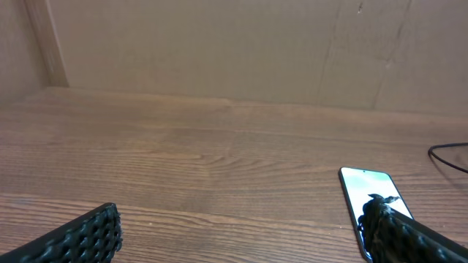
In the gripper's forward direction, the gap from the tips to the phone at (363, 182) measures 21.3 centimeters.
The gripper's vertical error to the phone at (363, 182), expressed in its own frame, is 15.0 centimeters down.
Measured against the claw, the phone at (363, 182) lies right.
